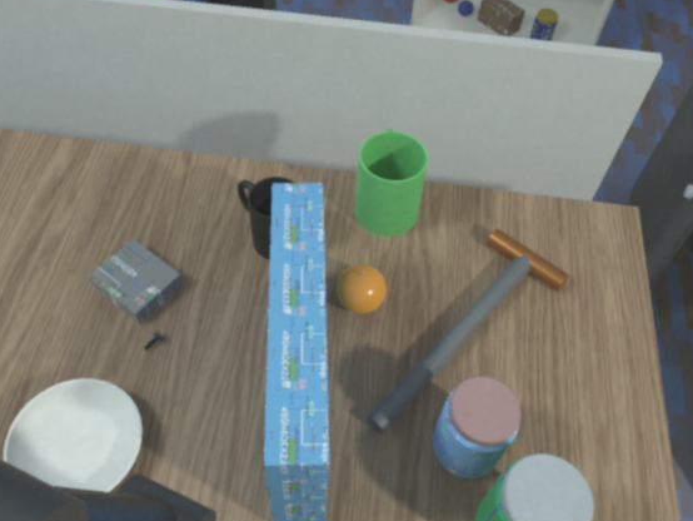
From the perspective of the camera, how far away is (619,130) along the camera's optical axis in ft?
3.66

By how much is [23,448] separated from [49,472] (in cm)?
3.9

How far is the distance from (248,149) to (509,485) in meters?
0.82

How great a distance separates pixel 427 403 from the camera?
80.7 cm

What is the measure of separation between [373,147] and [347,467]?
0.41m

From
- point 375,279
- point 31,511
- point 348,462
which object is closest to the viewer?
point 31,511

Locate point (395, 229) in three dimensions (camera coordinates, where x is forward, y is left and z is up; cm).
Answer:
(93.3, -6.6, 4.1)

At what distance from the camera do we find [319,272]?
670 mm

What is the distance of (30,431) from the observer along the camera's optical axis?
0.75m

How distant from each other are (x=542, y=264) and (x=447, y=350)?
0.18 m

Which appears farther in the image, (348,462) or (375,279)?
(375,279)

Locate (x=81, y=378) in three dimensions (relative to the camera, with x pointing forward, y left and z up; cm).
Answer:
(77.6, 29.8, -13.3)

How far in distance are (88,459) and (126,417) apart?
0.06 metres

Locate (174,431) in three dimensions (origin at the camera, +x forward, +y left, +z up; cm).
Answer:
(77.5, 19.3, -19.2)

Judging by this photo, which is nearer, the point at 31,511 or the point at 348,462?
the point at 31,511

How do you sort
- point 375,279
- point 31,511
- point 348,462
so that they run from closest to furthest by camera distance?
point 31,511 → point 348,462 → point 375,279

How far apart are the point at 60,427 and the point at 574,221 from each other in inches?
27.91

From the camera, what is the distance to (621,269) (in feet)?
3.04

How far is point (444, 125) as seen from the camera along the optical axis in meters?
1.16

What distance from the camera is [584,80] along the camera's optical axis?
1047 mm

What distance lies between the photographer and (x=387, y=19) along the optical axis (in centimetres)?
230.0

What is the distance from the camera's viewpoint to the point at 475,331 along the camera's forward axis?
2.837ft
